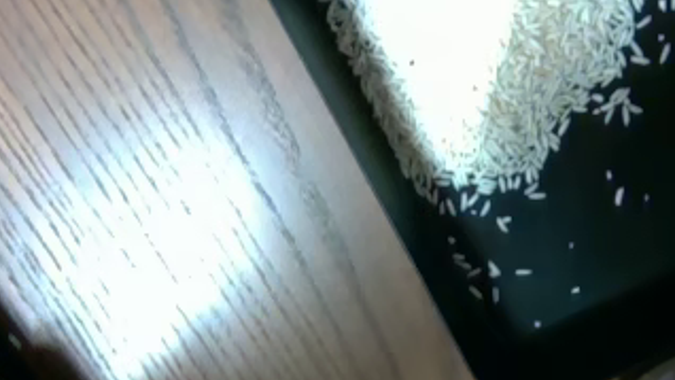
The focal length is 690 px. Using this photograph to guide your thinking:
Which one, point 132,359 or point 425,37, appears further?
point 132,359

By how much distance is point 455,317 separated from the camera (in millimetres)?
243

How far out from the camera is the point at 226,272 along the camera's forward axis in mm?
270

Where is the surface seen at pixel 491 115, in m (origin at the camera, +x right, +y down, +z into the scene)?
(0.056, -0.026, 0.246)

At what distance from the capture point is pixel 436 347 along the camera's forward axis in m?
0.266

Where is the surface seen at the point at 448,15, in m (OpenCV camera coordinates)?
(0.039, -0.060, 0.241)

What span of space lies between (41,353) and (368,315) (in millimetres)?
131

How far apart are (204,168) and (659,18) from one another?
17.1 cm

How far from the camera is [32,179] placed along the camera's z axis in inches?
10.66

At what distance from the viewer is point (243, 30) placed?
9.97 inches

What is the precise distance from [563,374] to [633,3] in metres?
0.132

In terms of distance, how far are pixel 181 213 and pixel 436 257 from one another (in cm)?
9.7

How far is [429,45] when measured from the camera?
0.799ft

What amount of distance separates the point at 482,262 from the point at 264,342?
0.092 meters

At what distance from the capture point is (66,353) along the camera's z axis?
0.282 m

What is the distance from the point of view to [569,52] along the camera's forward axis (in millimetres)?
239

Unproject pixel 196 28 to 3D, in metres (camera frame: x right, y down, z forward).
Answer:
(-0.048, -0.056, 0.255)

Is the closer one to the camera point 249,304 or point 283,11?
point 283,11

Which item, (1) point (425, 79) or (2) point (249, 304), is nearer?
(1) point (425, 79)

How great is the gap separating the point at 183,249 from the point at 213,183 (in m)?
0.028

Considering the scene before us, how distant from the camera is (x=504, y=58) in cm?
24.2
